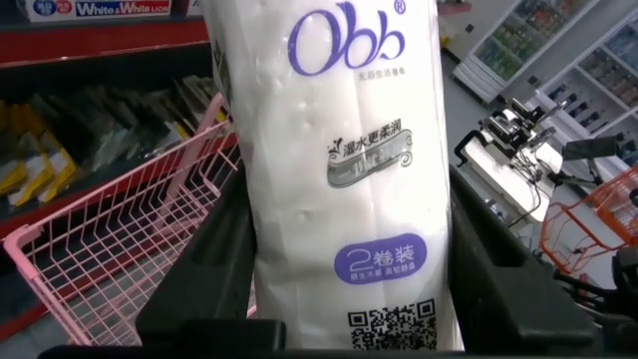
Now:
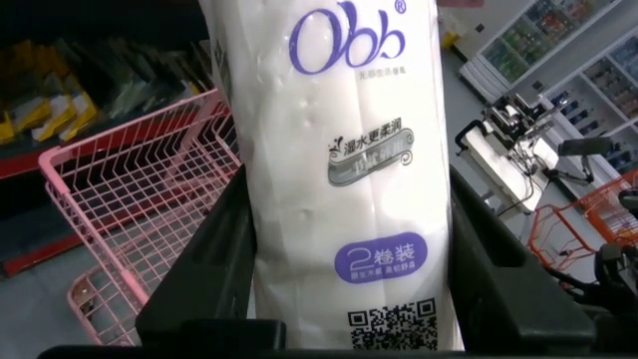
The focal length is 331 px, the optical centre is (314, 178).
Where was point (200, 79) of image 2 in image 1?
[186, 117]
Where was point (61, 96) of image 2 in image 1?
[37, 156]
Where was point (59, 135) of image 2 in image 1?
[37, 197]
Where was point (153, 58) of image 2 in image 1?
[134, 102]
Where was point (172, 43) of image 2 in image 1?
[155, 83]
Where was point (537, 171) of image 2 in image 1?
[542, 176]
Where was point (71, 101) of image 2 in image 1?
[48, 160]
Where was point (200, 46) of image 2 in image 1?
[184, 83]
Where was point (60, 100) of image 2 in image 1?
[36, 161]
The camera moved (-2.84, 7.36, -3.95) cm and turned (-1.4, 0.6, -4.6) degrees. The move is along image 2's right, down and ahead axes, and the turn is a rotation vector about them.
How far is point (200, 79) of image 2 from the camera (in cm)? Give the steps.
In image 1: (186, 117)
Lens distortion: small
Corrected for the turn = (186, 117) rotated by (1.4, -0.6, 4.6) degrees = (187, 98)
Shift in y = 98 - 79 = 19 px
Pixels from centre = 98 - 178 = -80 px
Depth = (focal length * move down - pixels from centre * move ahead) / shift = (331 * 7.36 - (-80) * (-3.95)) / 19 = (2436.16 - 316) / 19 = 2120.16 / 19 = 111.6 cm
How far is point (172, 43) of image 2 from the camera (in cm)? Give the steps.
In image 1: (155, 83)
Lens distortion: small
Corrected for the turn = (155, 83) rotated by (1.4, -0.6, 4.6) degrees = (158, 61)
Shift in y = 61 - 43 = 18 px
Pixels from centre = 61 - 178 = -117 px
Depth = (focal length * move down - pixels from centre * move ahead) / shift = (331 * 7.36 - (-117) * (-3.95)) / 18 = (2436.16 - 462.15) / 18 = 1974.01 / 18 = 109.7 cm
